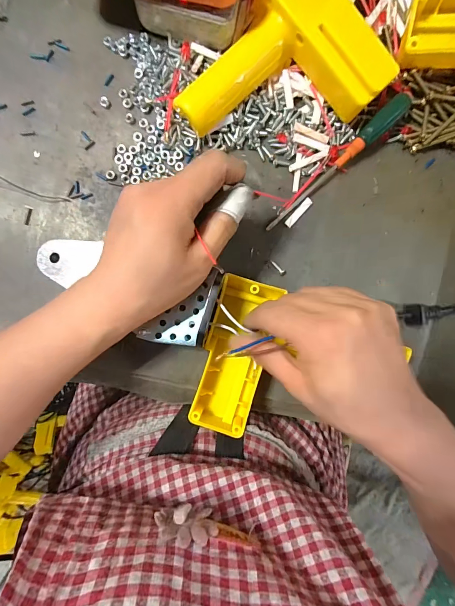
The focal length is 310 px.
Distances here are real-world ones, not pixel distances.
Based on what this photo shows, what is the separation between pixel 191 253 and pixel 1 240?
16.9 cm

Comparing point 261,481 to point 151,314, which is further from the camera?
point 261,481

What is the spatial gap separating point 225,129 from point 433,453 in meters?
0.267

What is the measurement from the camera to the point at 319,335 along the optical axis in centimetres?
16.6

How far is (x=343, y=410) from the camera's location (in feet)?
0.549

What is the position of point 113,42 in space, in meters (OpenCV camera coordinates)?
(-0.090, -0.206, 0.241)

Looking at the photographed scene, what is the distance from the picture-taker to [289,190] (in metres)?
0.252

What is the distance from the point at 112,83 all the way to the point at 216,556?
334 mm

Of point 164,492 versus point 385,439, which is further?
point 164,492

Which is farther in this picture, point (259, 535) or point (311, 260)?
point (311, 260)

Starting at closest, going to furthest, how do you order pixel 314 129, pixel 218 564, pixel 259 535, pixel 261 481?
1. pixel 218 564
2. pixel 259 535
3. pixel 261 481
4. pixel 314 129

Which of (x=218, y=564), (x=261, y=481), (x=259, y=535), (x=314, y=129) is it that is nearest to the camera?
(x=218, y=564)

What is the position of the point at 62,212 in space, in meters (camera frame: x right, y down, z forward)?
(-0.132, -0.072, 0.243)

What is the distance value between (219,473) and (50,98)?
319 millimetres

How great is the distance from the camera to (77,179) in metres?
0.242

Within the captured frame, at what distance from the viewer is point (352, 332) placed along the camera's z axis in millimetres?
164

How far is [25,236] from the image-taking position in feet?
0.791

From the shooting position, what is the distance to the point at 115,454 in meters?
0.278

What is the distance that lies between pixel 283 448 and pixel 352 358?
174 mm

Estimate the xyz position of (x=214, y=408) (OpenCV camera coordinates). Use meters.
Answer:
(-0.011, 0.087, 0.251)

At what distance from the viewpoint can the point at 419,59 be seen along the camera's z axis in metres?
0.240

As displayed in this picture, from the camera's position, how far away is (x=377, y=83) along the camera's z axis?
226 mm

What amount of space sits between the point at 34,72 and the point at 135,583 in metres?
0.343
